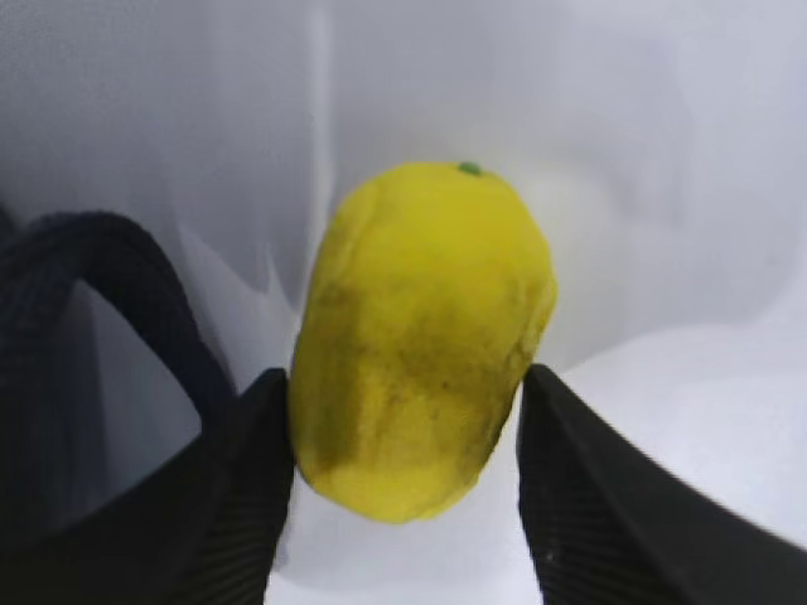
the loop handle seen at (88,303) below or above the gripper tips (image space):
Above.
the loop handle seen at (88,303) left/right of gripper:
Left.
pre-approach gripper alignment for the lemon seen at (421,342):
Right 0 cm and up 2 cm.
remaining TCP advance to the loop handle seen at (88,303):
5 cm.
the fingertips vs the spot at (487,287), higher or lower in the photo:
Lower.
